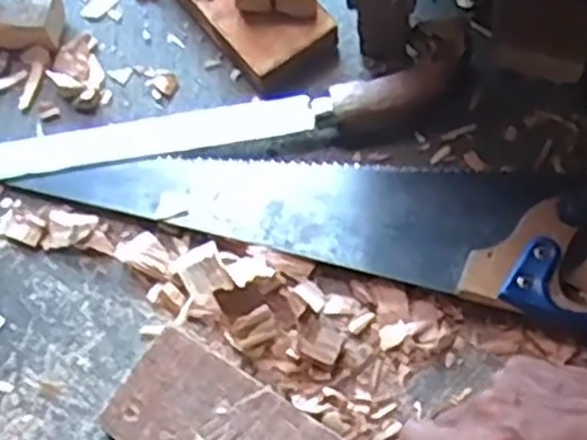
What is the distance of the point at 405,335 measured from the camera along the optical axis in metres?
0.576

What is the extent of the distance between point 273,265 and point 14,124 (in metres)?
0.243

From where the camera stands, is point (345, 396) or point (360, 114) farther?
point (360, 114)

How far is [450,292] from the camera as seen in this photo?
57.3 cm

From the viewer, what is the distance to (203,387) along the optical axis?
556 millimetres

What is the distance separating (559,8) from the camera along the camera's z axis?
2.136 ft

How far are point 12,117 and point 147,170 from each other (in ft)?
0.409

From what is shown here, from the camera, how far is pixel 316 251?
0.593 meters

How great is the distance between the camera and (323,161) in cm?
62.8

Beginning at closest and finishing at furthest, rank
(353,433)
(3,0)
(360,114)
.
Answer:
(353,433) < (360,114) < (3,0)

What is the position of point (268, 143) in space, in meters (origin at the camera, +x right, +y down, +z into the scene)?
(-0.019, -0.059, 0.644)

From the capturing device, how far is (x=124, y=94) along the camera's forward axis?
676mm

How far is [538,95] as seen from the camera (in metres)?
0.652

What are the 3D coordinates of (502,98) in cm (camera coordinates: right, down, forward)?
(17.1, -10.0, 66.7)

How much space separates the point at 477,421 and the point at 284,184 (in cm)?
24.9

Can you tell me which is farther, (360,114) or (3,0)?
(3,0)

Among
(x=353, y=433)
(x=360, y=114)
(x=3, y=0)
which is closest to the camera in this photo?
(x=353, y=433)

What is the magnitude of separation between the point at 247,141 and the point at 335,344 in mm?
176

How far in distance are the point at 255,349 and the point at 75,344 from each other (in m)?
0.130

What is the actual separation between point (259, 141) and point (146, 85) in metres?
0.106

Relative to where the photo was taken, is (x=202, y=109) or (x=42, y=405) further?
(x=202, y=109)

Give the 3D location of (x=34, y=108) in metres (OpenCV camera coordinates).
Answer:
(-0.204, -0.088, 0.676)

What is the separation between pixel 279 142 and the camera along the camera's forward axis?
644mm
